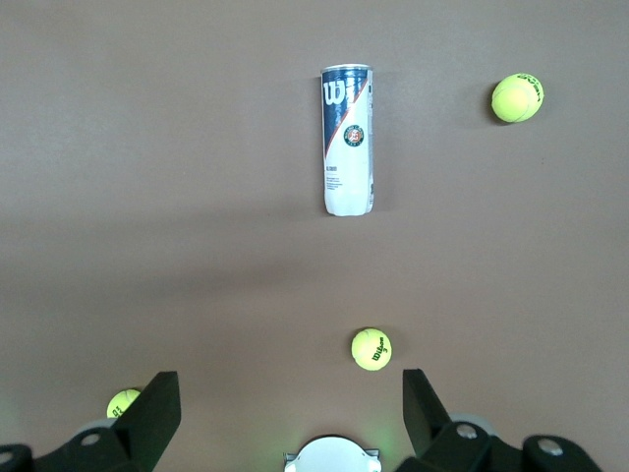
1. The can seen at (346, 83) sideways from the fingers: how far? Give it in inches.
2.1 in right
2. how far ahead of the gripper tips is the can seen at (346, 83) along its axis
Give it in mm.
approximately 381 mm
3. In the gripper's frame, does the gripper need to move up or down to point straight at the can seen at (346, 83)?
up
